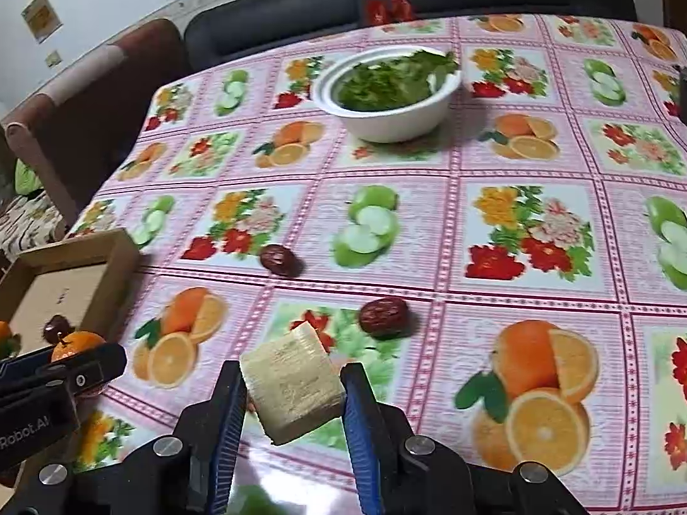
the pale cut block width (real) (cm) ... 2.6
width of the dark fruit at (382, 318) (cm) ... 3.1
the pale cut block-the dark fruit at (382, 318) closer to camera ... pale cut block
